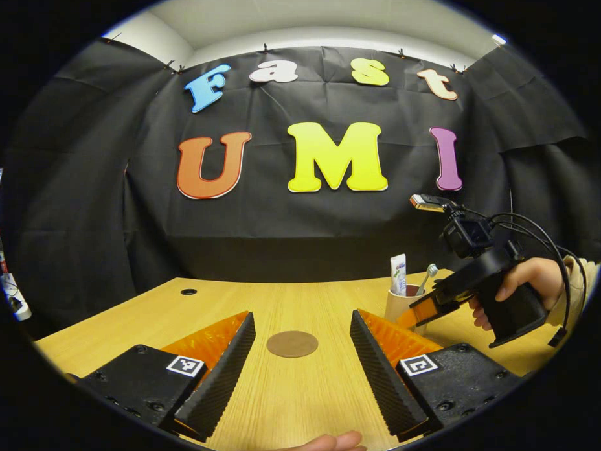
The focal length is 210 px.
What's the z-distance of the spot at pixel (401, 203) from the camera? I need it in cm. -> 67.1cm or so.
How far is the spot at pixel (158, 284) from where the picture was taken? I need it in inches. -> I'd say 24.7in.
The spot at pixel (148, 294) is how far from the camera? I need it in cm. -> Close to 47.2cm.
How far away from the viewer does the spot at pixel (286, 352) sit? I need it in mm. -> The camera is 279mm from the spot at pixel (286, 352).
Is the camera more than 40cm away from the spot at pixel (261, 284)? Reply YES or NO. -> YES
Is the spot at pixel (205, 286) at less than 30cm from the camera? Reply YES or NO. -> NO
